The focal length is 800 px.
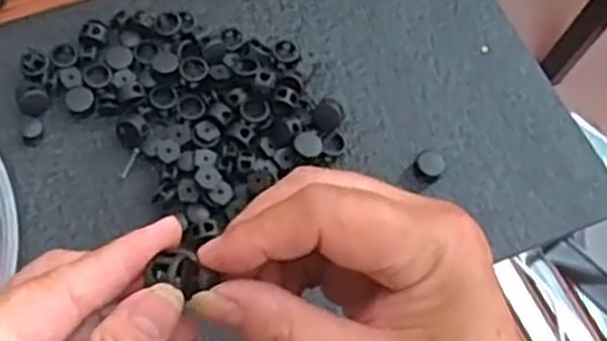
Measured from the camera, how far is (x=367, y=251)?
0.238 meters

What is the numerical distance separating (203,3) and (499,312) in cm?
32.8

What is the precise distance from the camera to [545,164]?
49.2cm

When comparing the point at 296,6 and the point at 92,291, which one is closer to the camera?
the point at 92,291

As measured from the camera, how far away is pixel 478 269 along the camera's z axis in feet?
0.806

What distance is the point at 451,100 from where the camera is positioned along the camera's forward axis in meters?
0.502

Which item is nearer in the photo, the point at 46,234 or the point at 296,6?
the point at 46,234

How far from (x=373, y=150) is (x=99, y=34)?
0.592 ft

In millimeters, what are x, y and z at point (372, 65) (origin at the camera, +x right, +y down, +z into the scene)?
(43, -67, 507)

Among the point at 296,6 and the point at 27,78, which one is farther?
the point at 296,6

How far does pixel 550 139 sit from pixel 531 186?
35mm

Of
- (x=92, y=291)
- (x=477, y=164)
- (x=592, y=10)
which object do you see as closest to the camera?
(x=92, y=291)

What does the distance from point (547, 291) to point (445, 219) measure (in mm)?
501

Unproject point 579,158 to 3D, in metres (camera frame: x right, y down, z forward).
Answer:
(0.166, -0.008, 0.498)

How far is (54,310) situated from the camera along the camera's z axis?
241 mm

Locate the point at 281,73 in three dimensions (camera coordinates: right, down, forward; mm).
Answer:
(-14, -59, 479)

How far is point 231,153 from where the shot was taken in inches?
17.93

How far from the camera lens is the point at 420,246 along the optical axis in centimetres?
23.8

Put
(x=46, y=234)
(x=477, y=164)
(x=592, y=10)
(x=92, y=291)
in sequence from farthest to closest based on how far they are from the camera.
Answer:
(x=592, y=10) > (x=477, y=164) > (x=46, y=234) > (x=92, y=291)

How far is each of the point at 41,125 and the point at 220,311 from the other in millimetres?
257

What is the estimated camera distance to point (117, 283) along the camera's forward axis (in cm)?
25.0

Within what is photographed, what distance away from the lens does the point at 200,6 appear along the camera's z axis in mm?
511

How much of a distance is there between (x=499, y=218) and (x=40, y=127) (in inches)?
10.66
